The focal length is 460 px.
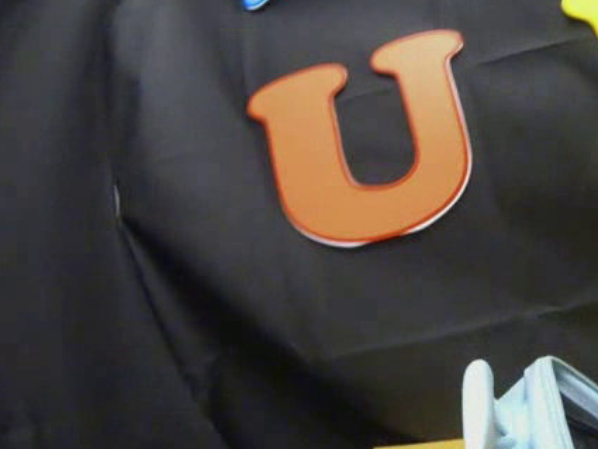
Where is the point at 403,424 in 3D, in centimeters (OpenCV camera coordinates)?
(13.1, 32.5, 57.9)

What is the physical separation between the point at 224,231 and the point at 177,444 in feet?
1.266

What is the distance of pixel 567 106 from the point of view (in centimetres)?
45.0

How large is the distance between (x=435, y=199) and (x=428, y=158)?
0.195ft

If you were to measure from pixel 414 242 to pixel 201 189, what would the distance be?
0.343 meters

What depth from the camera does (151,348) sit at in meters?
0.684

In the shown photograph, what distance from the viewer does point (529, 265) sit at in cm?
47.8

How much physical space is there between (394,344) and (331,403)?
0.528 feet

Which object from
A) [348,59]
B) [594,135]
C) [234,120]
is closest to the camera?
[594,135]

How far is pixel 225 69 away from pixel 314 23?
16.8 cm

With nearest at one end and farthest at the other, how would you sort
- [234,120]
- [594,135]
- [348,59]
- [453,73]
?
[594,135], [453,73], [348,59], [234,120]

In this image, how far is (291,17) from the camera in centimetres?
66.7

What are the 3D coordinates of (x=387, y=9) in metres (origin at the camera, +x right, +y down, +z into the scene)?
(0.095, -0.355, 0.583)

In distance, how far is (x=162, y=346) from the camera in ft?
2.278

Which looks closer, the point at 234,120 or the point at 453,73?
the point at 453,73

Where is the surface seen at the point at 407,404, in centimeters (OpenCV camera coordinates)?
(13.6, 28.3, 56.7)

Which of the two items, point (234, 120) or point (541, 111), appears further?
point (234, 120)

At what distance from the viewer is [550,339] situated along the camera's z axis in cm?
46.8

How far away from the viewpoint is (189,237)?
69.1cm

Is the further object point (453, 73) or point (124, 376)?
point (124, 376)

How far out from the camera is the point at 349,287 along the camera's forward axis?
0.592 metres

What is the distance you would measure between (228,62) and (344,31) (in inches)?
8.23

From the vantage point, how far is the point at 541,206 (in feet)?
1.538
